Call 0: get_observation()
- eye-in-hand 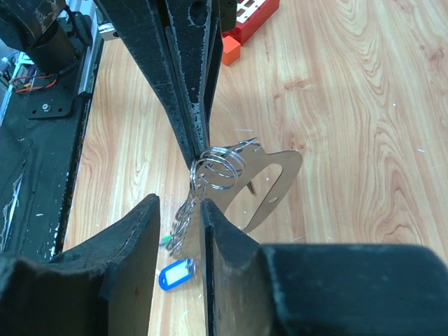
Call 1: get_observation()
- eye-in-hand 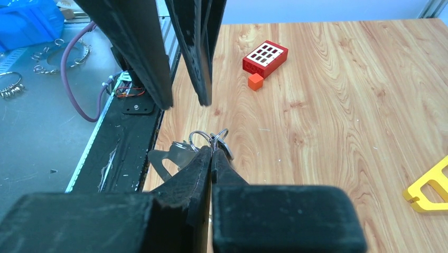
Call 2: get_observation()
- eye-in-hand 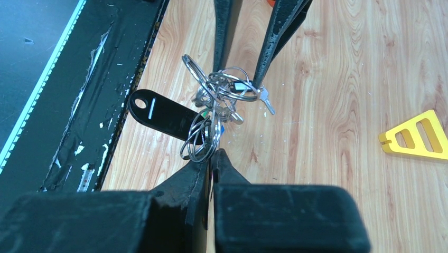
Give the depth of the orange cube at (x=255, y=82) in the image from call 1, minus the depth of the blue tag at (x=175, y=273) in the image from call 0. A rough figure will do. 19 cm
